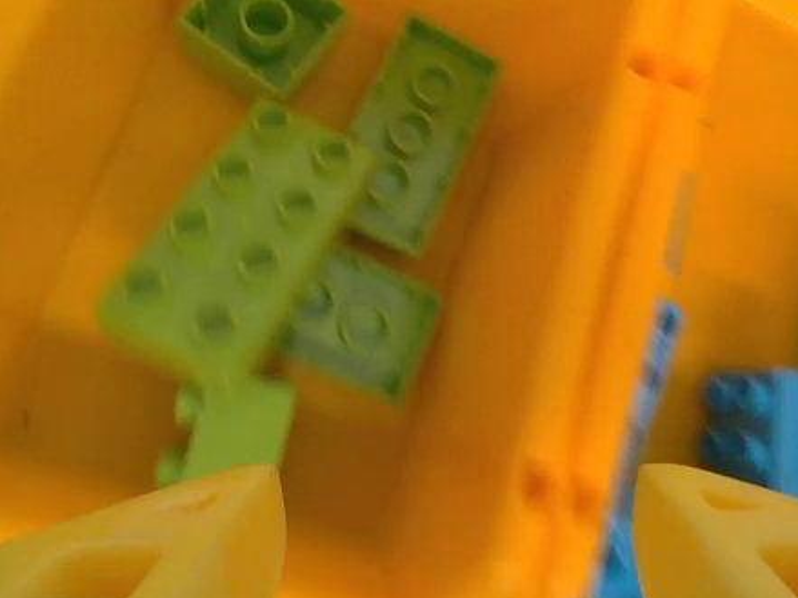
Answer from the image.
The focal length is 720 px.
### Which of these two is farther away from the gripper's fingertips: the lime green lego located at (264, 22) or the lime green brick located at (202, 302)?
the lime green lego

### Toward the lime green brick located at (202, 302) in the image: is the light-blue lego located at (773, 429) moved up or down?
up

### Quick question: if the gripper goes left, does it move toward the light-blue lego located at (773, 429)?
no

